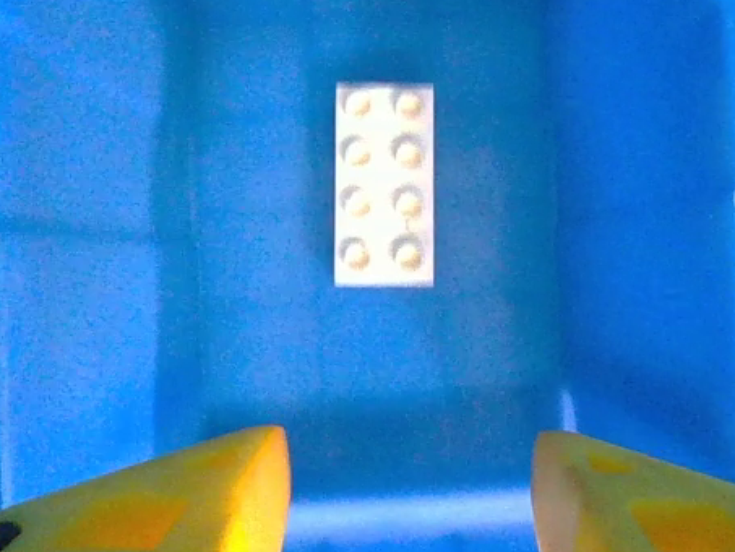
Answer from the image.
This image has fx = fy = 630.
Input: real length of the white brick?
Output: 2.5 inches.
Input: What gripper opening do I need for the white brick?
Output: Around 1.2 inches across.
Input: Pick the nearer of the white brick and the blue tray.
Output: The blue tray.
